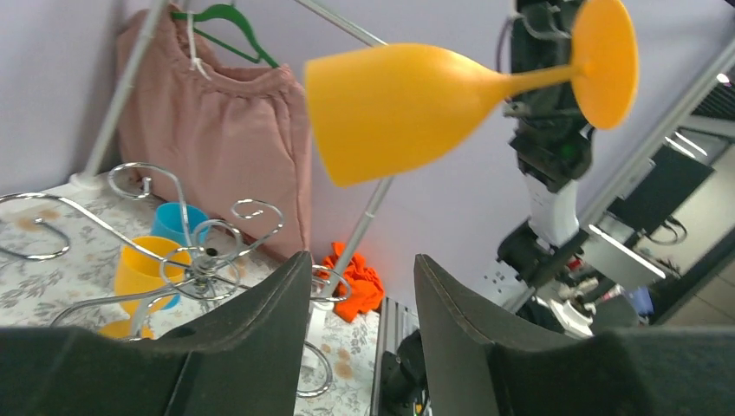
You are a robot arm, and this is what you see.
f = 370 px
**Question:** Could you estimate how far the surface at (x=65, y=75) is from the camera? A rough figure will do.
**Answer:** 63 cm

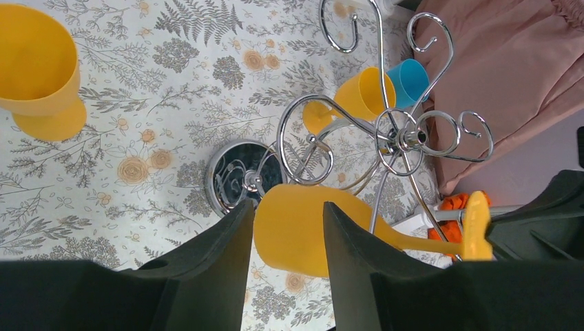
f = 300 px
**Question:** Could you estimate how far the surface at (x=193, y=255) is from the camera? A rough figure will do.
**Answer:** 8 cm

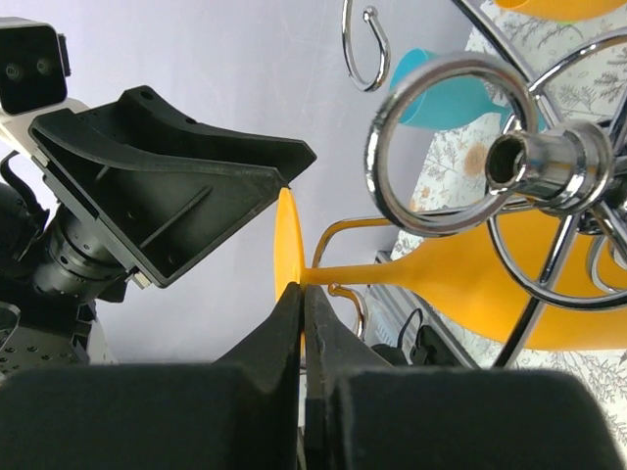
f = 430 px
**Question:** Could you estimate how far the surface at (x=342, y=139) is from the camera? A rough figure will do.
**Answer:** 71 cm

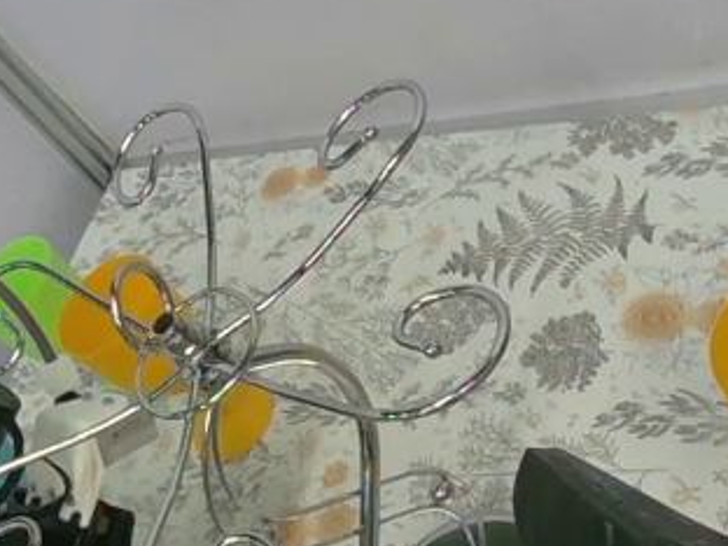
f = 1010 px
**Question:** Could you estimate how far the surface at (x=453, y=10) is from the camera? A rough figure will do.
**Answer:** 79 cm

